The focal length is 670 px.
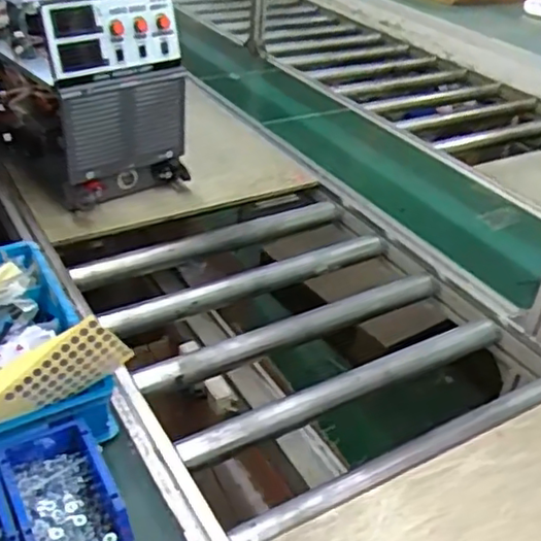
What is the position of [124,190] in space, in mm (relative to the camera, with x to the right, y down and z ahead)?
(-286, -157, 1293)

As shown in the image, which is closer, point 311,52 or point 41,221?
point 41,221

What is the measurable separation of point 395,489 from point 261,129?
1.035 m

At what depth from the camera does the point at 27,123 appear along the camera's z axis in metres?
1.293

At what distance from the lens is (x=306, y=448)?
111.8 centimetres

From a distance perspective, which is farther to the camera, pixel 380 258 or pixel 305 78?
pixel 305 78

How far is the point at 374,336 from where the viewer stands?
200.2 centimetres

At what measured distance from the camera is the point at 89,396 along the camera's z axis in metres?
0.761

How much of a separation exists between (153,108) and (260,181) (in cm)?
28.9

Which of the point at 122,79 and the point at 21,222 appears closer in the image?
the point at 122,79

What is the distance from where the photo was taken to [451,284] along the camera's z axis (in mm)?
1218

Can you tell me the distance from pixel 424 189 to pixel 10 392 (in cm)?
118.5

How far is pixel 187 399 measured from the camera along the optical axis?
4.203 ft

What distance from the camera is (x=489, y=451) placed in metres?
0.875

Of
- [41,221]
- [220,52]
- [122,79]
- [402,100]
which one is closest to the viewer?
[122,79]

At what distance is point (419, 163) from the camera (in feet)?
5.460

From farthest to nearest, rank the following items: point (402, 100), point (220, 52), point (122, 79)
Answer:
point (402, 100)
point (220, 52)
point (122, 79)

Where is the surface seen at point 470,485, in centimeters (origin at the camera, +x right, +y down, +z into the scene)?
(24.8, 26.7, 83.1)

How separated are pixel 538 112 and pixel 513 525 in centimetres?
164.9

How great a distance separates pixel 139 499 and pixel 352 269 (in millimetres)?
677

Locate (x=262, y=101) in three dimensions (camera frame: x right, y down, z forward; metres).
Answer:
(-0.023, -0.457, 1.801)

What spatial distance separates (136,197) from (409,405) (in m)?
1.082

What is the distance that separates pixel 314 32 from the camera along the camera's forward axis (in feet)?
7.716
